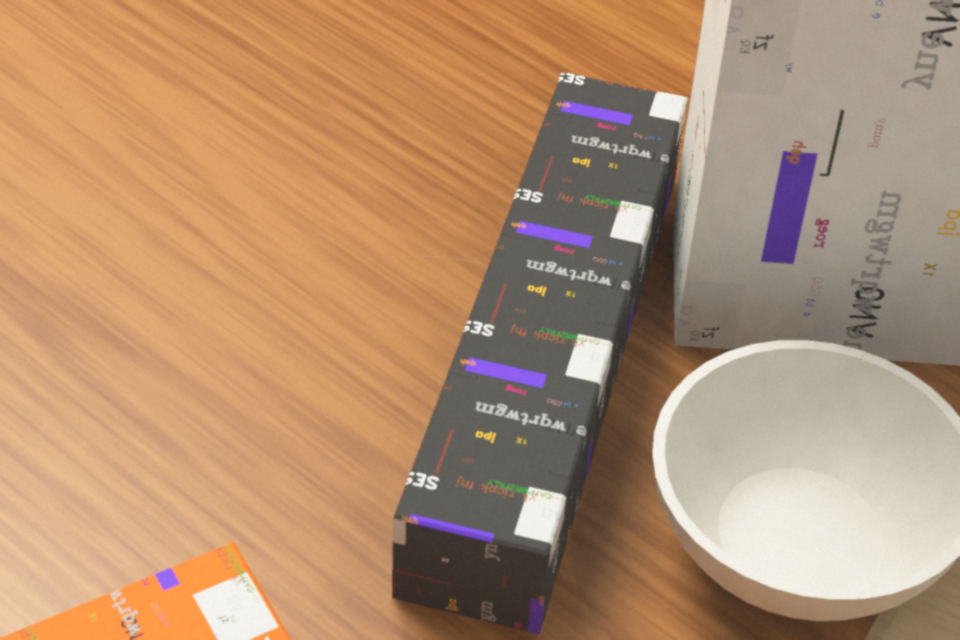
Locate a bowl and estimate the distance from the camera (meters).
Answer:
(811, 478), 0.553 meters

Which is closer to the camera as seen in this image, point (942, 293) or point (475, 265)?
point (942, 293)

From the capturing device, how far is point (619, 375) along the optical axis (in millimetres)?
583

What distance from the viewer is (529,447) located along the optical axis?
0.52m

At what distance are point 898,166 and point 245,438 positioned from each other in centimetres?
19.6

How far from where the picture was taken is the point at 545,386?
530 millimetres

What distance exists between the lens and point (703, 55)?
1.848 ft

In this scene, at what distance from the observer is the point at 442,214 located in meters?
0.63

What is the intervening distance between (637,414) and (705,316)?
36mm

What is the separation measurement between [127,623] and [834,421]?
0.20 m

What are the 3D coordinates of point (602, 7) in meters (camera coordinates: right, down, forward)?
(0.043, -0.110, 0.702)

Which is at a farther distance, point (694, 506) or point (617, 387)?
point (617, 387)

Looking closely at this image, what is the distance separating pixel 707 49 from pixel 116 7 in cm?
23.8

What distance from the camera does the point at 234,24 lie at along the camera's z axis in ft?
2.25

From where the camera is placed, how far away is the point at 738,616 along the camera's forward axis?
1.725 ft

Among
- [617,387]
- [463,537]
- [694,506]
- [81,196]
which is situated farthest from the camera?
[81,196]

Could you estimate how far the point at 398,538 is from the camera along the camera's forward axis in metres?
0.51

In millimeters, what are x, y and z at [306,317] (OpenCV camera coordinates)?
(-52, -1, 594)
